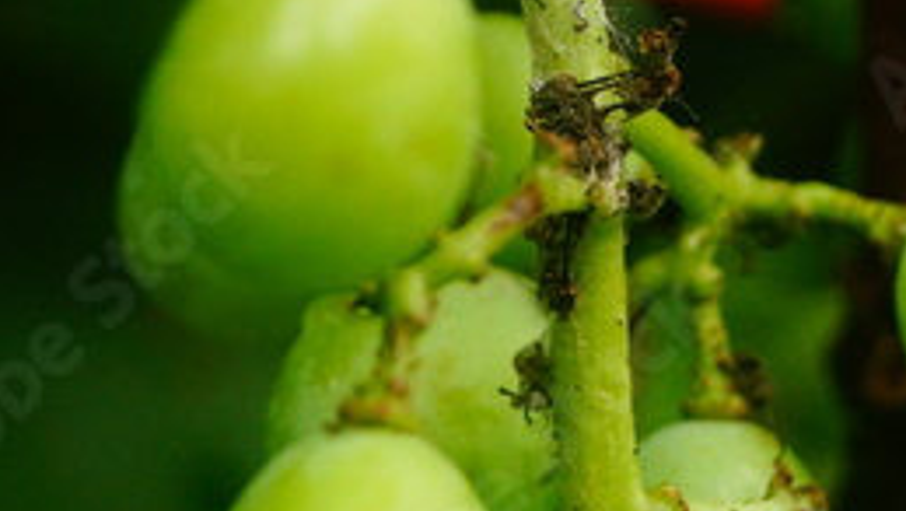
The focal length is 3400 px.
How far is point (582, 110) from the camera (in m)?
0.175
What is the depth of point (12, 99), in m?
0.291
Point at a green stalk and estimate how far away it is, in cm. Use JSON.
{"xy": [596, 460], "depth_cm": 17.6}
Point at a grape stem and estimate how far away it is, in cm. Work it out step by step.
Pixel: (439, 271)
Edge pixels: (341, 418), (547, 166)
Size in the image = √((547 − 341)² + (418 − 166)²) = 325 px
Actual size ≈ 1.6 cm
Distance from the camera = focal length × actual size ÷ size in the image = 3400 × 1.6 ÷ 325 = 16.7 cm
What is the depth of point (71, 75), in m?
0.289
